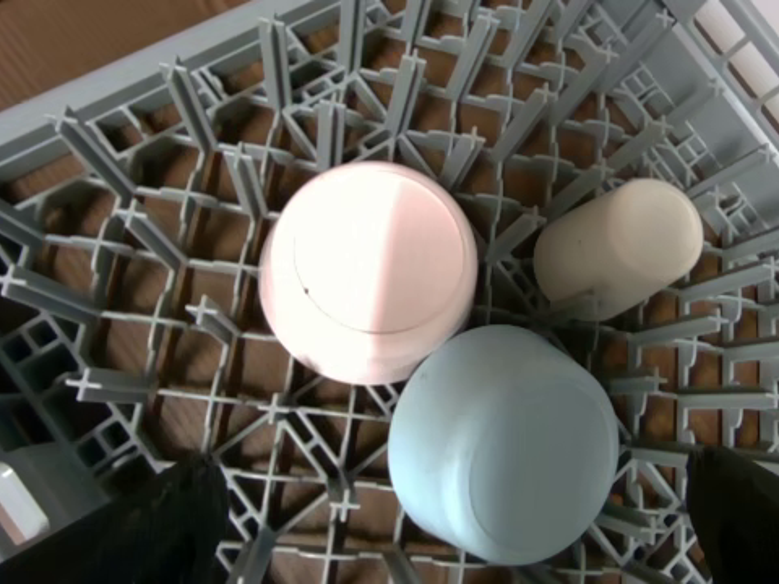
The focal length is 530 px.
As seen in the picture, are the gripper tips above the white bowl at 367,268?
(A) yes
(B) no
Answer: B
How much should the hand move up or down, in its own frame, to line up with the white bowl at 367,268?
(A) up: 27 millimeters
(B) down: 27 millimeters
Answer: B
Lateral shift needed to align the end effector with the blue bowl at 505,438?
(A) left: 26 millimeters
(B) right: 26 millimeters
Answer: B
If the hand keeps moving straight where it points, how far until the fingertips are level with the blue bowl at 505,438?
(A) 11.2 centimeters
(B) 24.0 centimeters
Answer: A
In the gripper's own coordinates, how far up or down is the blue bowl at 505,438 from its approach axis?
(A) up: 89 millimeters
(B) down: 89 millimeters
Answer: B
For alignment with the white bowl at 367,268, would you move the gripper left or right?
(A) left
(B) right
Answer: A
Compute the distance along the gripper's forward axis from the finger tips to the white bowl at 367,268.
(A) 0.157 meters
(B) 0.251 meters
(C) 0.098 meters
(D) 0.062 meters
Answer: A
